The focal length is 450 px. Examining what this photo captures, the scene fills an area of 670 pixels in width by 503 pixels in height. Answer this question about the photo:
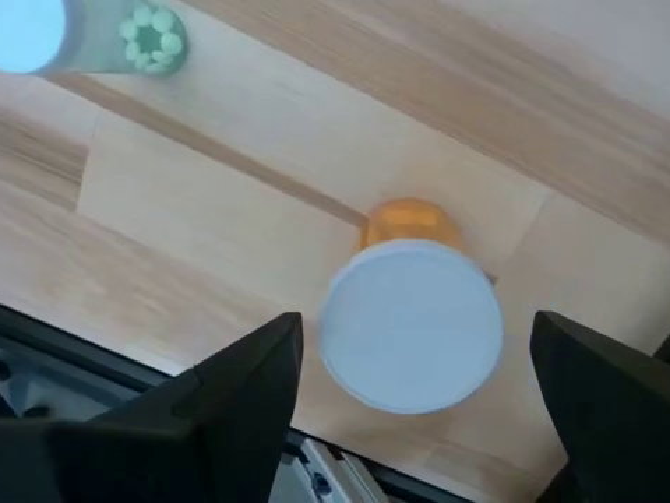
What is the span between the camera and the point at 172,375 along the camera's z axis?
20.2 centimetres

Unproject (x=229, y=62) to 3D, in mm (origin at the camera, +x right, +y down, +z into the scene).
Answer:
(-35, -63, 155)

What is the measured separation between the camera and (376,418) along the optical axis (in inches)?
7.70

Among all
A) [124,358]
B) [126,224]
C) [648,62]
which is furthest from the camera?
[124,358]

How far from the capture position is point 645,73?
135mm

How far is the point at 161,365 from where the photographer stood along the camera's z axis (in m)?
0.20

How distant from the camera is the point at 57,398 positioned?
0.689ft

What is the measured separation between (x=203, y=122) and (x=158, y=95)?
0.057 feet

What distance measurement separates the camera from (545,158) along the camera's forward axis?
0.15 m

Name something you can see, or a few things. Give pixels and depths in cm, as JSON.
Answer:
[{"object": "orange bottle", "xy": [412, 324], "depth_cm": 10.5}]

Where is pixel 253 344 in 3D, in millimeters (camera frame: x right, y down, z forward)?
(-15, 17, 85)

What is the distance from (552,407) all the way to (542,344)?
0.044 feet

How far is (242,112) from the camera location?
160 millimetres

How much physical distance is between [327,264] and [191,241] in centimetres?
5.3

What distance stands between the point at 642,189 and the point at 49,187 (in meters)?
0.22

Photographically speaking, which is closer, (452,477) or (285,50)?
(285,50)

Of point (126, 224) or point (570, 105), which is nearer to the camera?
point (570, 105)

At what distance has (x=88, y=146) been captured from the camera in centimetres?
17.2
